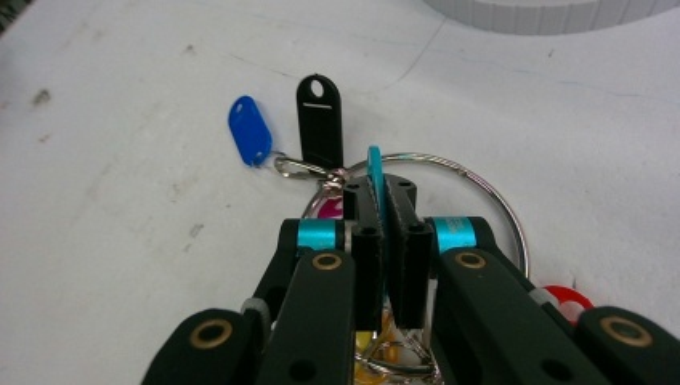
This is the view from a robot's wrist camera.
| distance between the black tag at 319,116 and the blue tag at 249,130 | 5.6 cm |
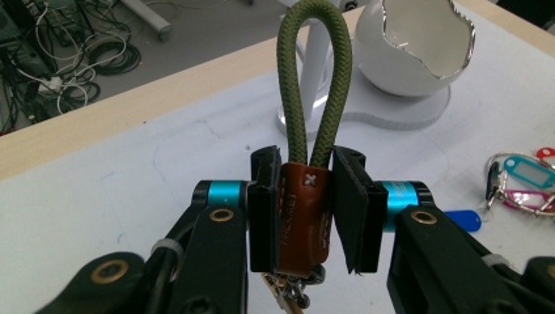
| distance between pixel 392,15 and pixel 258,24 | 131.7 cm |
